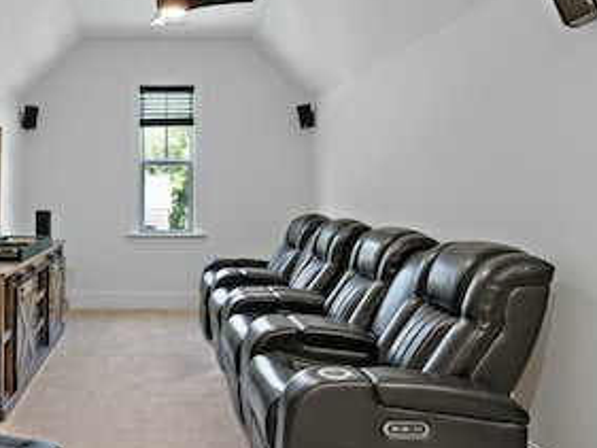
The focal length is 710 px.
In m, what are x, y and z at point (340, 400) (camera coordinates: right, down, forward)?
(0.13, 0.60, 2.57)

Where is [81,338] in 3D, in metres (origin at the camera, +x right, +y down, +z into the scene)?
(-1.87, 1.00, 5.97)

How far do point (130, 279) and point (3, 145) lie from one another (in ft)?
7.02

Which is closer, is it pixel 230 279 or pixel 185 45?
pixel 230 279

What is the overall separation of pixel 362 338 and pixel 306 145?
4.47m

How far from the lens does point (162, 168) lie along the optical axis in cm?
759

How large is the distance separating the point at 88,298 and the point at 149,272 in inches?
28.1

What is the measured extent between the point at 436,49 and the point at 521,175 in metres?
1.24

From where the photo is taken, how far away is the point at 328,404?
8.39 ft

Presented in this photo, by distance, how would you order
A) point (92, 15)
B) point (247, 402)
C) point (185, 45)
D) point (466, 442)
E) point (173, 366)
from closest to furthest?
1. point (466, 442)
2. point (247, 402)
3. point (173, 366)
4. point (92, 15)
5. point (185, 45)

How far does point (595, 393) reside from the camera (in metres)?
2.91

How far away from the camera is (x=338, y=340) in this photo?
3.51 m

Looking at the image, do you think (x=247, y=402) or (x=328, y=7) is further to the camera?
(x=328, y=7)

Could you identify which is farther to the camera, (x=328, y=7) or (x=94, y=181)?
(x=94, y=181)

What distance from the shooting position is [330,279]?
486 centimetres

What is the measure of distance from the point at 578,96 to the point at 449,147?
4.15 feet

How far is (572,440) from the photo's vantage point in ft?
10.0

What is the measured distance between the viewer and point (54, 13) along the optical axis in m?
5.64

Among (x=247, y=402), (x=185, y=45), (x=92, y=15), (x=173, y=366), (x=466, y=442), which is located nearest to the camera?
(x=466, y=442)

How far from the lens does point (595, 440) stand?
292cm

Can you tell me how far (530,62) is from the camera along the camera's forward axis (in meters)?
3.30

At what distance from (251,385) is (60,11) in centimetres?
409

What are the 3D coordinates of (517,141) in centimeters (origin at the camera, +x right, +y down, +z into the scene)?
(95, -38, 344)
